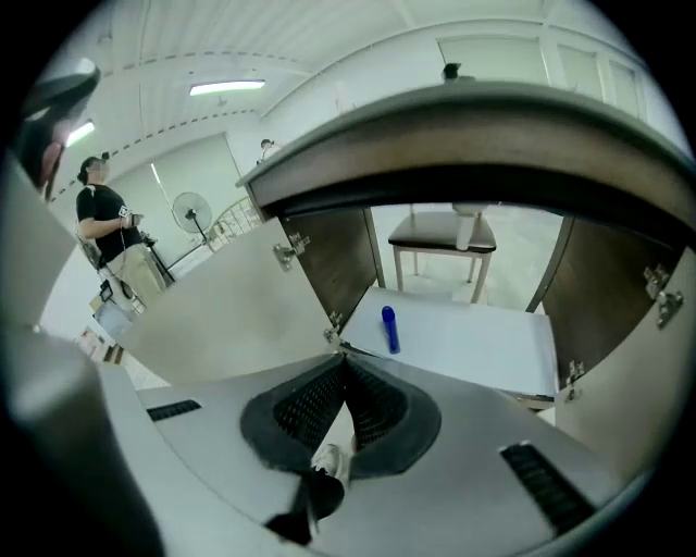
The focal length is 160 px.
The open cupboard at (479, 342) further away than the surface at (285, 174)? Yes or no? Yes.
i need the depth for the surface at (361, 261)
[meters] Approximately 0.652 m.
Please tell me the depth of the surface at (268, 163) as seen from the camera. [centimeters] Approximately 20.9 cm.
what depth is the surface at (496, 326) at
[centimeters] Approximately 42.3 cm.
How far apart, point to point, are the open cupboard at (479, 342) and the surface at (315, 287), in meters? Approximately 0.527 m.
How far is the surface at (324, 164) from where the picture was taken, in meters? Approximately 0.186 m.
